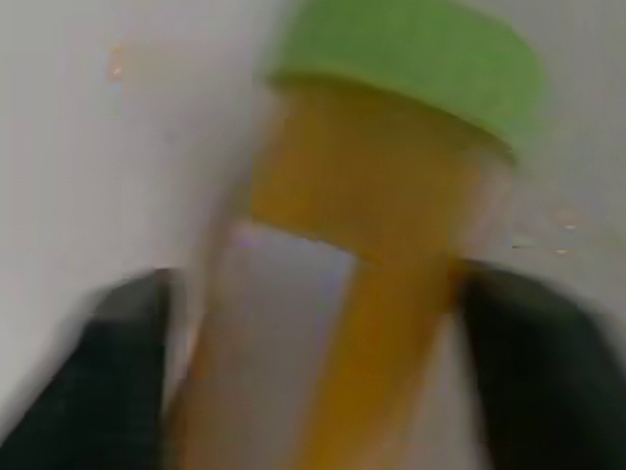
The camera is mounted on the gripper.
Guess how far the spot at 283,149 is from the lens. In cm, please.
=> 9.4cm
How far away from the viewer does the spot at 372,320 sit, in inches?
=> 3.5in
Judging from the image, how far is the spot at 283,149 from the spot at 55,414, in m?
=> 0.041m
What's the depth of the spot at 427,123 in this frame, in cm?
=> 8.9cm
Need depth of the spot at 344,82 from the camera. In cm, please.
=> 9.1cm
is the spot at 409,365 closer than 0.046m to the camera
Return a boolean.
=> False
